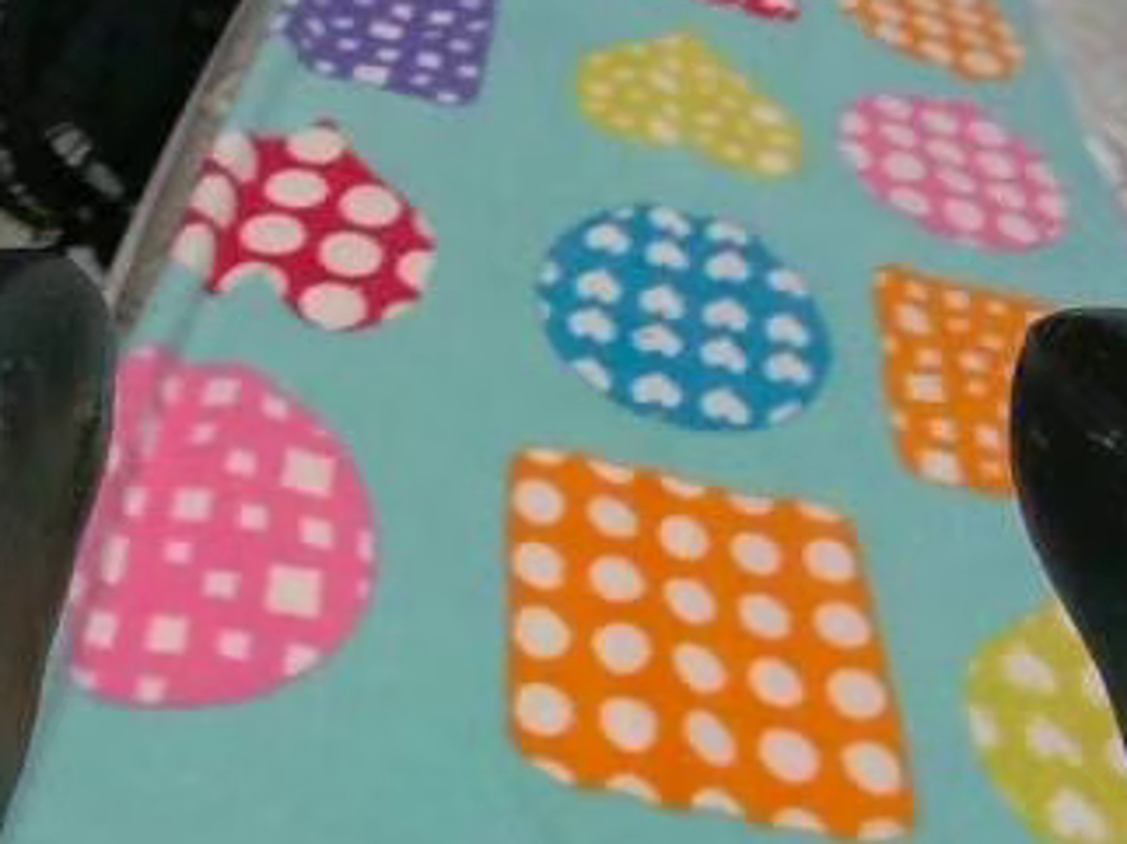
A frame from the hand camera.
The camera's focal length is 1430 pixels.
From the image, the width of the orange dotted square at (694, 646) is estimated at 0.14 metres.
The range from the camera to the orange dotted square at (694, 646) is 0.48 metres.
